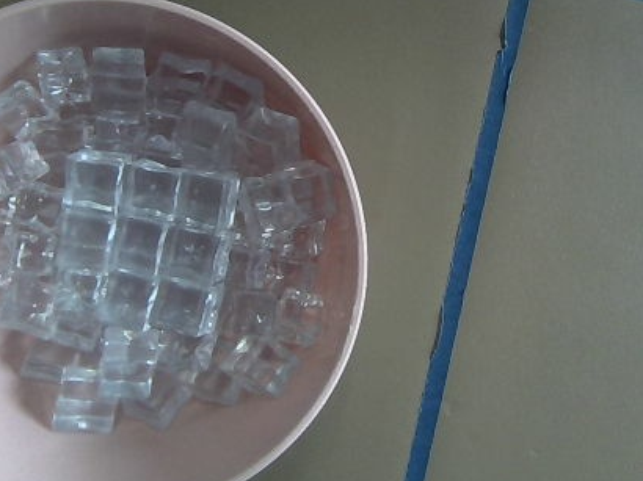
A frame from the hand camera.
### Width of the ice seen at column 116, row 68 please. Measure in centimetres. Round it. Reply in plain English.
The real-world width of the ice seen at column 116, row 68 is close to 2cm.

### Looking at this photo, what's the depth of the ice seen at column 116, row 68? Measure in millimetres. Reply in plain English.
From the viewpoint of this photo, the ice seen at column 116, row 68 is 319mm away.

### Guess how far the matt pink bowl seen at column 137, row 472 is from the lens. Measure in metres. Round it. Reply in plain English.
The estimated depth of the matt pink bowl seen at column 137, row 472 from the camera is 0.31m.

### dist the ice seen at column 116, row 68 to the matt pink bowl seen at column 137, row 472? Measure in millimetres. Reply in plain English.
The direct distance between the ice seen at column 116, row 68 and the matt pink bowl seen at column 137, row 472 works out to 174mm.

